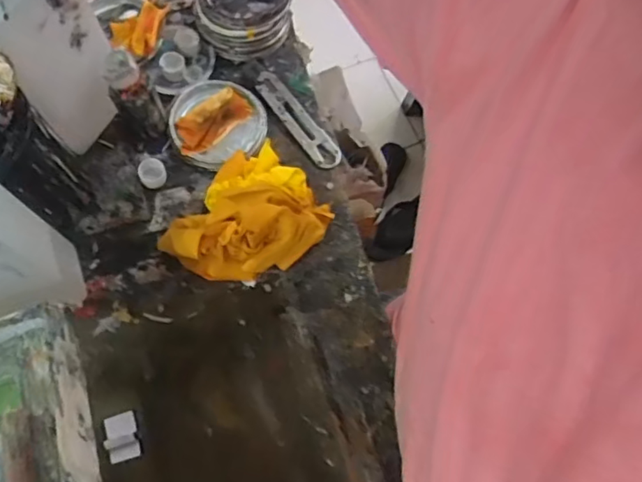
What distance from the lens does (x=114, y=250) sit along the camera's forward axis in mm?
570

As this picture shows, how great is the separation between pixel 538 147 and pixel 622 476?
0.147 m

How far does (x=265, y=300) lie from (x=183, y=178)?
161 mm

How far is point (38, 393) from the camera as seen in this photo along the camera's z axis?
374 millimetres

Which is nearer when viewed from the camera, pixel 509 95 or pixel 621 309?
pixel 621 309

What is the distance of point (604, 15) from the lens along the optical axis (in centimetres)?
21.8

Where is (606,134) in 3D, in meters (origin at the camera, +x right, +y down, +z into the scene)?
(0.116, -0.043, 0.227)

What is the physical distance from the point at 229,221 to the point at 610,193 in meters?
0.368

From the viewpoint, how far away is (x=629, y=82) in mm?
218

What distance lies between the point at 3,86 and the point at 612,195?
1.311 feet

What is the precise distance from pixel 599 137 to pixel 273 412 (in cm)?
38.7

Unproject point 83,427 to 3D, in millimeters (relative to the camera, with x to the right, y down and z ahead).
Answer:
(-165, 129, 388)

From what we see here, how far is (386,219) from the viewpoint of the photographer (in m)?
1.430

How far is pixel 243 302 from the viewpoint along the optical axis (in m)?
0.558

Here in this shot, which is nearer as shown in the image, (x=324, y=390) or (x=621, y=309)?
(x=621, y=309)

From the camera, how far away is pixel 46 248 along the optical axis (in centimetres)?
47.6

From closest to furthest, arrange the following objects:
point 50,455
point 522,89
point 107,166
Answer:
point 522,89 < point 50,455 < point 107,166

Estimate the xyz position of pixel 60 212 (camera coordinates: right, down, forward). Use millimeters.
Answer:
(-246, -27, 529)

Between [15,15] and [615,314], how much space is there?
448mm

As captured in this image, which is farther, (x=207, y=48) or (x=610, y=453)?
(x=207, y=48)

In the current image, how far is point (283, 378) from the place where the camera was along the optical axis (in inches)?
20.95

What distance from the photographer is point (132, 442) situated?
50.2 centimetres

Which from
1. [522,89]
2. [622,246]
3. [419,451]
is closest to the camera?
[622,246]
